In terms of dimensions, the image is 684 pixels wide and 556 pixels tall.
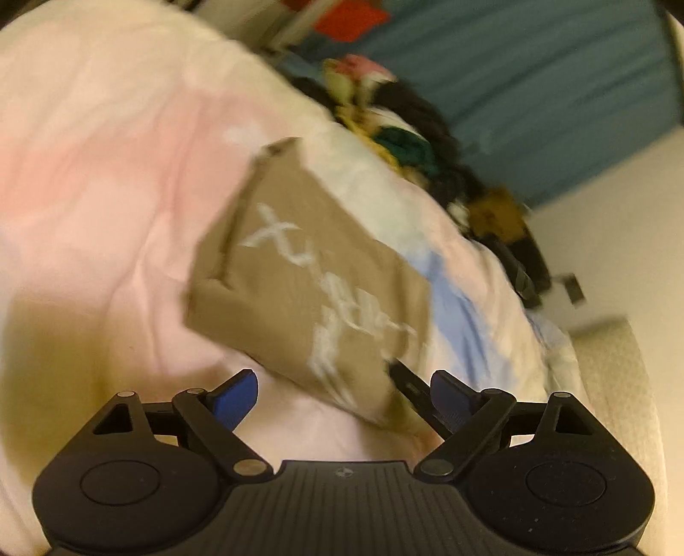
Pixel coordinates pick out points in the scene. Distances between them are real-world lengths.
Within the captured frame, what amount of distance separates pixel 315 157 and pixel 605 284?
176.1cm

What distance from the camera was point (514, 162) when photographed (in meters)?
1.586

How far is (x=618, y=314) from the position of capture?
1.244 meters

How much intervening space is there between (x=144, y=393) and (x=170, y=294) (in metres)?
0.067

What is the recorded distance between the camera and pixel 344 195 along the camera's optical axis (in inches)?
17.02

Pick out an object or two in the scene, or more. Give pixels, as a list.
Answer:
- shirt (308,273)

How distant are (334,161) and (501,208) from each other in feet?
4.717

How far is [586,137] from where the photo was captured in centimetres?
133.9

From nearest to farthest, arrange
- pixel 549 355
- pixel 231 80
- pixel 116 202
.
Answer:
pixel 116 202, pixel 231 80, pixel 549 355

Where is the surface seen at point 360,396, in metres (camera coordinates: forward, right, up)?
(0.242, 0.011, -0.077)

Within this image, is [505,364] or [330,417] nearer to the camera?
[330,417]

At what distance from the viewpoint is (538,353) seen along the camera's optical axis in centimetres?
94.0

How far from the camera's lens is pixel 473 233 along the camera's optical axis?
1638 millimetres

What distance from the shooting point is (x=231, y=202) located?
25.0 cm

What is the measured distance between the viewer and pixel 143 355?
0.157 metres

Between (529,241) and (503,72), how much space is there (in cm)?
96.5

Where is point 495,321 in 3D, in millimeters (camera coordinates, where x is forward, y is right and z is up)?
(651, 329, -53)

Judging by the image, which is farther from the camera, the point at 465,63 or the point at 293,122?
the point at 465,63
